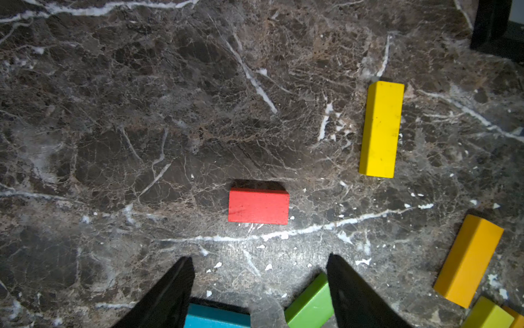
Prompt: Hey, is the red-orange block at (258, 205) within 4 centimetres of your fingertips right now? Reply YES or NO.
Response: NO

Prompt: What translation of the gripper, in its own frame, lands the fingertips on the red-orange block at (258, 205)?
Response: 0.1 centimetres right; 3.1 centimetres down; 7.9 centimetres forward

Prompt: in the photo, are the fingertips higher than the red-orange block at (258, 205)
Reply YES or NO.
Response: NO

